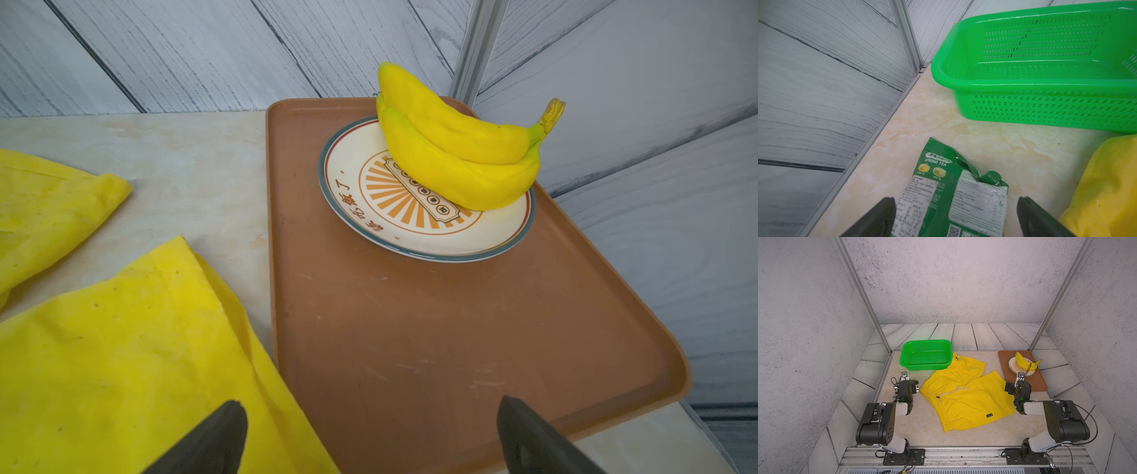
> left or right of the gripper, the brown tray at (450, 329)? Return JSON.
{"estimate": "right"}
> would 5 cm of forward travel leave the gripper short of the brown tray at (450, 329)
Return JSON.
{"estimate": true}
